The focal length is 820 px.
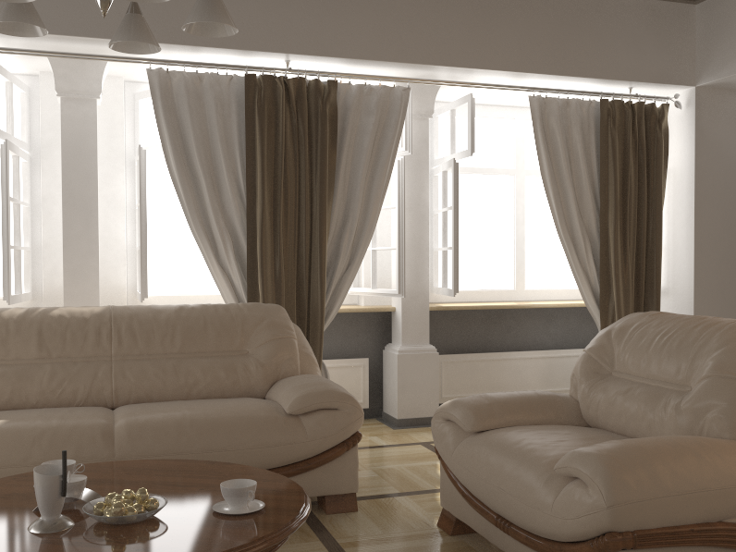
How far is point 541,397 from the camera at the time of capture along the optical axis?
10.9 feet

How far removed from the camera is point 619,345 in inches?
128

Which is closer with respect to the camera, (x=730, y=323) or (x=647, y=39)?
(x=730, y=323)

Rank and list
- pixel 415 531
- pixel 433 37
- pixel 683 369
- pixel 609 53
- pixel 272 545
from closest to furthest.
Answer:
pixel 272 545, pixel 683 369, pixel 415 531, pixel 433 37, pixel 609 53

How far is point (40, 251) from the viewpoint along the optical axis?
17.3 ft

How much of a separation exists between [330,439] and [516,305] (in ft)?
8.87

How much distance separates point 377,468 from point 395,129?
2059 millimetres

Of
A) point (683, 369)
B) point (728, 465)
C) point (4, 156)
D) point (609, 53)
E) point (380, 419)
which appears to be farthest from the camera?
point (380, 419)

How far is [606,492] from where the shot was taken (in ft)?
7.33

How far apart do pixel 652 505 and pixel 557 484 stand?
0.33 m

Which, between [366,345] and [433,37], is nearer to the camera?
[433,37]

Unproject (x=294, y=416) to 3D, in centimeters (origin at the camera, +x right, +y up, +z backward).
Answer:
(-32, -61, -358)

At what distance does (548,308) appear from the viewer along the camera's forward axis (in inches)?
246

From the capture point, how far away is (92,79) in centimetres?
488

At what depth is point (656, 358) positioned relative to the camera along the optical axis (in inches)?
118

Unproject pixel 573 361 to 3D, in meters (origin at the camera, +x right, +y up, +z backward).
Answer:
(1.57, -0.66, -6.21)

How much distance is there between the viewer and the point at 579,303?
6062 millimetres

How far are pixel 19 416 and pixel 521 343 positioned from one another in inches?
150

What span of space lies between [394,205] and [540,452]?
288 cm

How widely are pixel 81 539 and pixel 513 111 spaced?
4938mm

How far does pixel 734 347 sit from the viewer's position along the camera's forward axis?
8.76 ft

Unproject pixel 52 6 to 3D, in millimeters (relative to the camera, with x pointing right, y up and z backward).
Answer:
(-1645, 1407, -4338)
